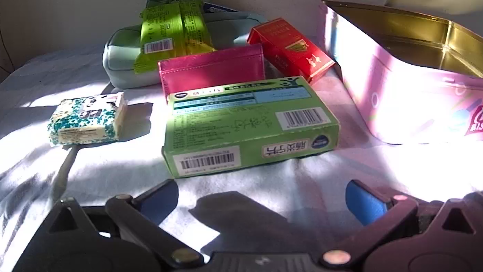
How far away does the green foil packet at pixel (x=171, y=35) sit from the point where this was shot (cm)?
Approximately 25.6 centimetres.
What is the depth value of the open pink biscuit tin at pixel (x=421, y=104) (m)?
Roughly 0.177 metres.
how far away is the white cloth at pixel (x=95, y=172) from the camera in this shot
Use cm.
Roughly 17.0 centimetres.
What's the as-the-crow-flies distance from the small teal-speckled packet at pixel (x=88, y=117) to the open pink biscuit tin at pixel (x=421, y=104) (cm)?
That's roughly 28.3 centimetres.
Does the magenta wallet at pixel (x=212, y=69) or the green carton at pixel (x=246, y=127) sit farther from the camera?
Looks like the magenta wallet.
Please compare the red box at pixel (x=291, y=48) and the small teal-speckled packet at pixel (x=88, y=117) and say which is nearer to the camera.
The small teal-speckled packet, it seems.
